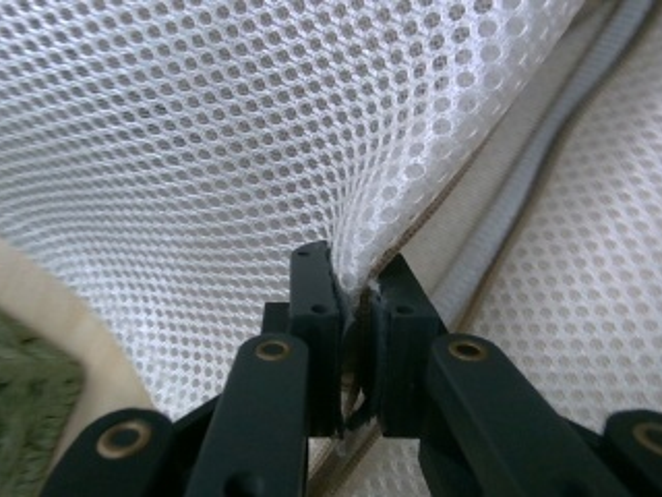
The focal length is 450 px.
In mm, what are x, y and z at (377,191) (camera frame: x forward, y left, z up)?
(92, -9, 11)

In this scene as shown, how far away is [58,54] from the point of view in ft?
0.373

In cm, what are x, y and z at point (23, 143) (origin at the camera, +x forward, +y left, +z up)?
(12.8, 9.1, 3.1)

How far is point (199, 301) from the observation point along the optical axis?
0.135 m

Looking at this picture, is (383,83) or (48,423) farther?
(48,423)

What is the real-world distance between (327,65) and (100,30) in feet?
0.190

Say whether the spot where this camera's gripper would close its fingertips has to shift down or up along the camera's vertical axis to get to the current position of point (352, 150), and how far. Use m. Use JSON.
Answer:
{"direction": "up", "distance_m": 0.026}

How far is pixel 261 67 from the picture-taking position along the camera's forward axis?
0.377 feet

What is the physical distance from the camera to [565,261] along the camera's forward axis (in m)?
0.111

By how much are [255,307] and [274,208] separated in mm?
29

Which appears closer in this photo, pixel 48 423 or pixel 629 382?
pixel 629 382

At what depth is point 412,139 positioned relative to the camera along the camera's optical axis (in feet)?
0.298

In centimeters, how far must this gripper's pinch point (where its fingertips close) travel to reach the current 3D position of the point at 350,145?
2.8

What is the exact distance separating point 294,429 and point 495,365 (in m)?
0.031

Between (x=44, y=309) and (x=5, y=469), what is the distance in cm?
6.3

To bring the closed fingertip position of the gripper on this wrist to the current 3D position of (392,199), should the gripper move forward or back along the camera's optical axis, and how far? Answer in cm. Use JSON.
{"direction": "back", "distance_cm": 2.4}

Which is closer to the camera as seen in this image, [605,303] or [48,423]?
[605,303]

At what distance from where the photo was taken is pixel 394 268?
0.306 ft

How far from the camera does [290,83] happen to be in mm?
115

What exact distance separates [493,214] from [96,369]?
147 mm

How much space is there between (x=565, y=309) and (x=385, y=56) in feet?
0.232

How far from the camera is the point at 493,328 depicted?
11.3cm

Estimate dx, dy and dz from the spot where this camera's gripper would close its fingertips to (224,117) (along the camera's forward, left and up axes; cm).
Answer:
(1.1, 3.3, 3.9)

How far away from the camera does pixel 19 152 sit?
0.129 m

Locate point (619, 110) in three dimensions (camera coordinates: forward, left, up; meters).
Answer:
(0.118, -0.073, 0.035)
